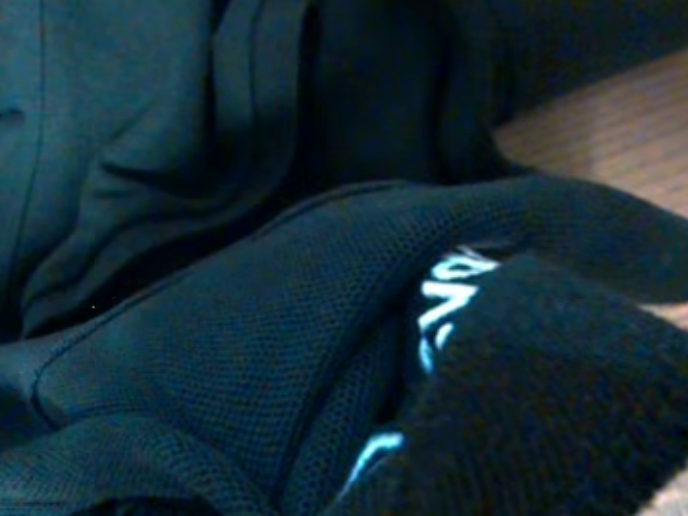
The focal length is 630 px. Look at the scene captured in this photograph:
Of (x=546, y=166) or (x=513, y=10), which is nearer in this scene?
(x=513, y=10)

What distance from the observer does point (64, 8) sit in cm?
17.5

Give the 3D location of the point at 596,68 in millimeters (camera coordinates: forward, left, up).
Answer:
(177, -67, 51)

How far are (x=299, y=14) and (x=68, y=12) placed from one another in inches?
2.66

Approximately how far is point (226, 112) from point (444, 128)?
2.49 inches

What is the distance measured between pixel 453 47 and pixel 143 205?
0.329 feet

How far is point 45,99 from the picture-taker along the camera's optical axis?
0.588 feet

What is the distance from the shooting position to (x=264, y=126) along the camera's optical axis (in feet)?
0.595

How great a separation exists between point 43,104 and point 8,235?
0.046 metres

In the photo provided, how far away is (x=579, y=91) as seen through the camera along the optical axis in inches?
7.57

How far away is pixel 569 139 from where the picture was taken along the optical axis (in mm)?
193

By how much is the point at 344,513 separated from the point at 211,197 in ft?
0.416

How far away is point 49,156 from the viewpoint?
184mm

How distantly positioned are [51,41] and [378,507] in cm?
16.5

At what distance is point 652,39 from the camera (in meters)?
0.173

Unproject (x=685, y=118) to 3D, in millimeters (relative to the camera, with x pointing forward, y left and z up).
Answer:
(190, -96, 40)

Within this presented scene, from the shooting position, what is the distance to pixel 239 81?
0.180 meters

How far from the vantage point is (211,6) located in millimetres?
178

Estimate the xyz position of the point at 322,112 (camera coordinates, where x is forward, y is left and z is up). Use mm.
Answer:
(186, 7, 43)
